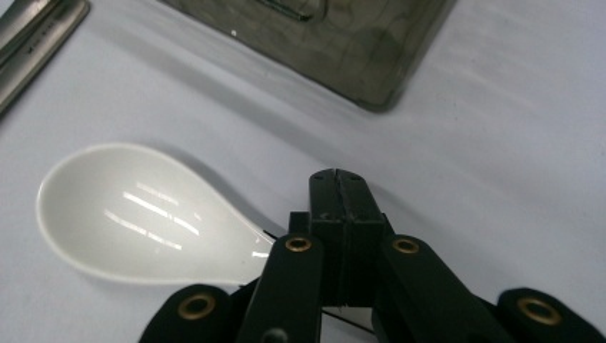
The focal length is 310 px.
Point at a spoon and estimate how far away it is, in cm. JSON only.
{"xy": [139, 225], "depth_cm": 9.4}
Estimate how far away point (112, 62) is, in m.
0.14
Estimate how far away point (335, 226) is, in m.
0.07
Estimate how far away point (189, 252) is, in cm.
9.0
